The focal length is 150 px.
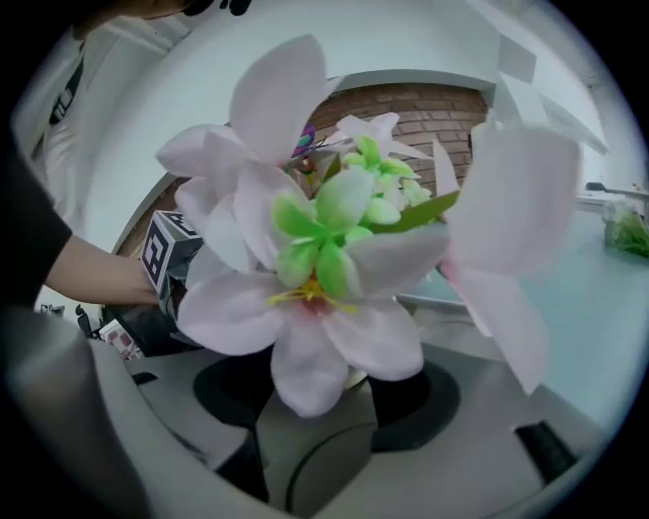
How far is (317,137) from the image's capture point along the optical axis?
536 millimetres

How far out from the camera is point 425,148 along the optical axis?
0.499m

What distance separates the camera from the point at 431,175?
52.8cm

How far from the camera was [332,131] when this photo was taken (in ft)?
1.718

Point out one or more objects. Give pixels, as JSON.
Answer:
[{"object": "big petal", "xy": [309, 370]}]

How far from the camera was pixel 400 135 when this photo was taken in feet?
1.634
